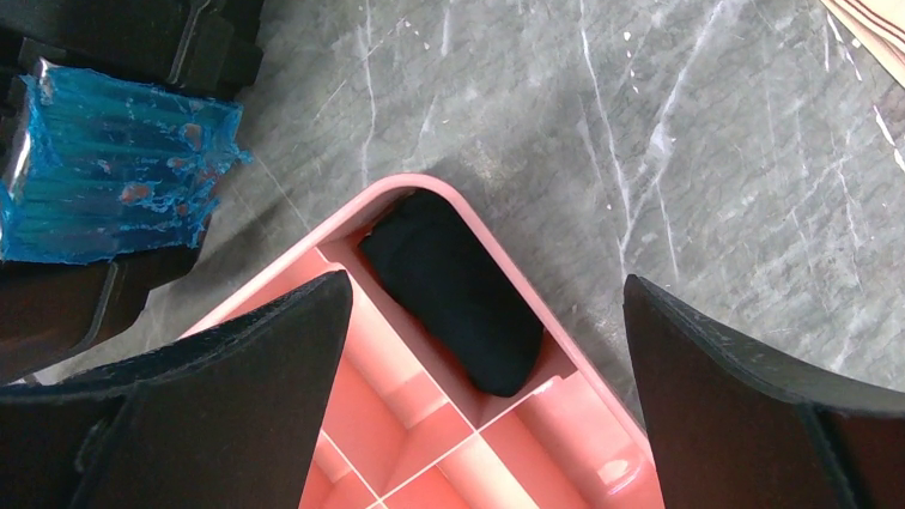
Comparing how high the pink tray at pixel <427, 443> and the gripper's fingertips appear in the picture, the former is lower.
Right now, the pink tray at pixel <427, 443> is 16.0 centimeters from the gripper tips.
